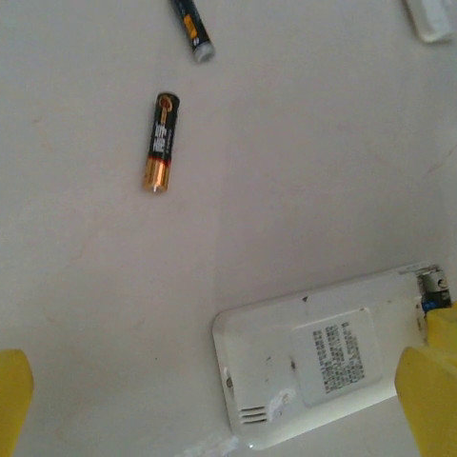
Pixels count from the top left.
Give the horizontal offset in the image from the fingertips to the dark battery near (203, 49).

left 0.004 m

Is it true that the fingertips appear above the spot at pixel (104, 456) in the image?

yes

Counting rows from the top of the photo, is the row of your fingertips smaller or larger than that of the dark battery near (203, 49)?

larger

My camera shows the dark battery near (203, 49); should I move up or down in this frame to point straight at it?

up

